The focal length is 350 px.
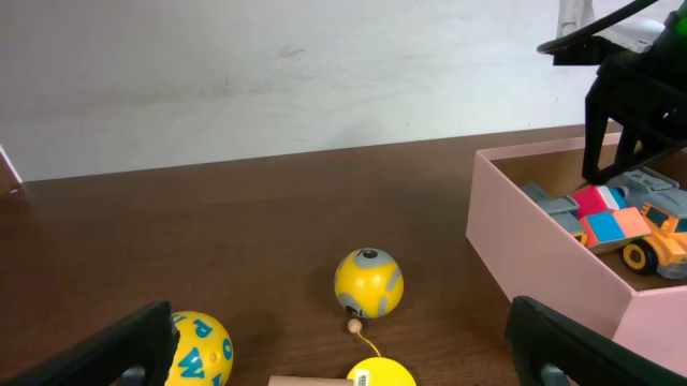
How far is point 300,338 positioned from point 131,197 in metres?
0.40

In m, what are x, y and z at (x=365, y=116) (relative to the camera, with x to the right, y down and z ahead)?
(0.036, -0.134, 0.599)

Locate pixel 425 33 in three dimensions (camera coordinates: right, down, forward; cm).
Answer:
(12.6, -24.9, 53.9)

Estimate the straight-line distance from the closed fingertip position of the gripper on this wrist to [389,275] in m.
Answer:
0.18

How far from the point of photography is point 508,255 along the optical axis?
0.30m

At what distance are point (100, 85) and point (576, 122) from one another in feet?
2.68

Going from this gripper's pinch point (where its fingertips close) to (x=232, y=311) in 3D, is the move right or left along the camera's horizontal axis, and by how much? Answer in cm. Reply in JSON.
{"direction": "left", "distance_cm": 10.3}

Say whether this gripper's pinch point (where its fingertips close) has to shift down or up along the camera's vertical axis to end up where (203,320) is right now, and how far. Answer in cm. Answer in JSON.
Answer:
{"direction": "down", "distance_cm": 5.4}

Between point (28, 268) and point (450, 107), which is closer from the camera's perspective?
point (28, 268)

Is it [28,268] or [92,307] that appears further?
[28,268]

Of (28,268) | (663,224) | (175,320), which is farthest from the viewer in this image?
(28,268)

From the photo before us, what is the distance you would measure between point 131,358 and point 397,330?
242mm

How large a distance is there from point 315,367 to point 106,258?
30.0cm

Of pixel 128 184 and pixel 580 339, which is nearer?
pixel 580 339

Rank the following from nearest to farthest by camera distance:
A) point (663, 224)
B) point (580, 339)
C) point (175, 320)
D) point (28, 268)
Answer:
point (580, 339), point (175, 320), point (663, 224), point (28, 268)

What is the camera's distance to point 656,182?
0.31m

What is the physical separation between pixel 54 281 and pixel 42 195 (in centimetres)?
27.9

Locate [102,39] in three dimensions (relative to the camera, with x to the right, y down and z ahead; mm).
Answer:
(-362, -232, 516)

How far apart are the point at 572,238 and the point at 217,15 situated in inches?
20.84

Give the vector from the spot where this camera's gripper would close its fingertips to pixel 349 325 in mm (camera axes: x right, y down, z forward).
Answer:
(5, 75, 192)

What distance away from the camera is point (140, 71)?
54.1 centimetres

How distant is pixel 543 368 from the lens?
0.08 meters

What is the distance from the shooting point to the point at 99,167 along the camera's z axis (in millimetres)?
618

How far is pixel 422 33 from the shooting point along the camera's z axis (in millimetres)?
539

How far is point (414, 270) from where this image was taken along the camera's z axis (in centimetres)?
34.6

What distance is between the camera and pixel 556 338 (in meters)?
0.07

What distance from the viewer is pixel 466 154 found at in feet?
1.83
